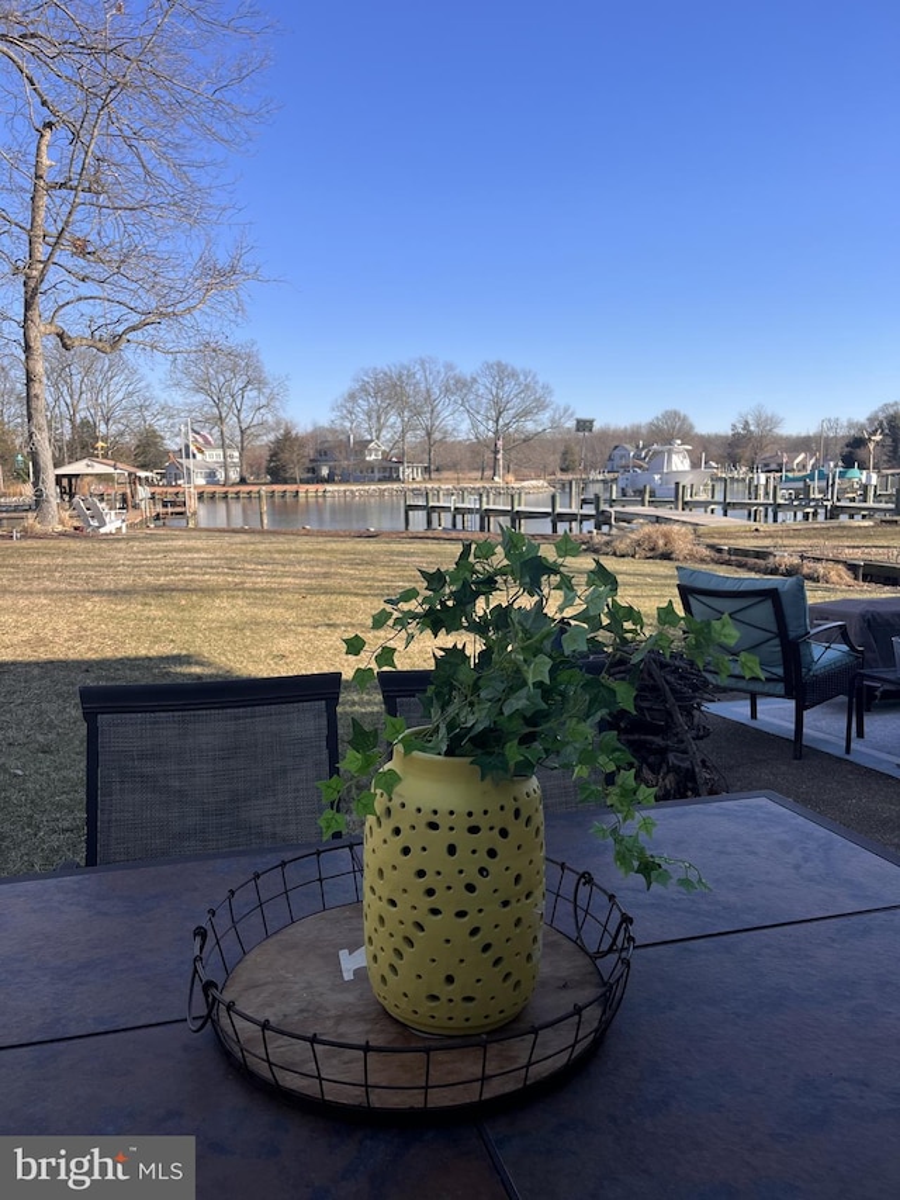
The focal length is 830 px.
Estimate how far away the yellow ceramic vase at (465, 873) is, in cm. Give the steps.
Edges: (449, 757), (449, 1035)
True span ≈ 30.7 cm
Span in pixels = 1035 - 757 = 278 px
Depth = focal length × true span / span in pixels = 830 × 30.7 / 278 = 91.7 cm
